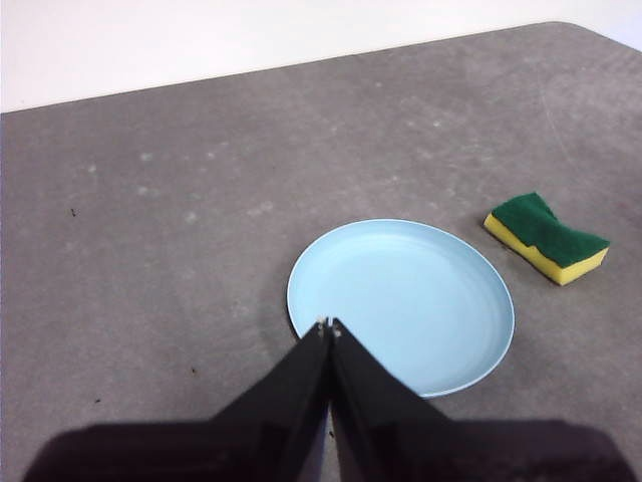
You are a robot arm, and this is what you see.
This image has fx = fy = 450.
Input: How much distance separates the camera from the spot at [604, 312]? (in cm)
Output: 43.6 centimeters
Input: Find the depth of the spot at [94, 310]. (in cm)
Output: 41.7 centimeters
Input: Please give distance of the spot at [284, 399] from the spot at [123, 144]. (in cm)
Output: 61.3 centimeters
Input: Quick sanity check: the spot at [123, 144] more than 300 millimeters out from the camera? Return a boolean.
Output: true
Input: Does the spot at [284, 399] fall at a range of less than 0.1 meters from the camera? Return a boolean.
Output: true
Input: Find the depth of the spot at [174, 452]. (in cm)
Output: 5.3 centimeters
